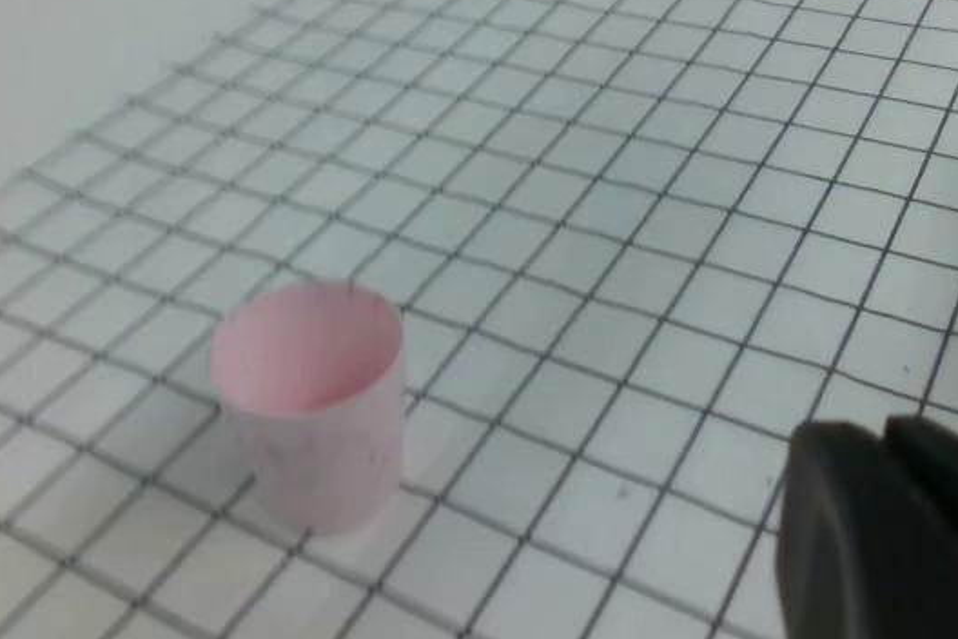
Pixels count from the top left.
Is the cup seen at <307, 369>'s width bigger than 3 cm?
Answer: Yes.
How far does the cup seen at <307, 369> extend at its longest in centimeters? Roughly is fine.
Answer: 10 cm.
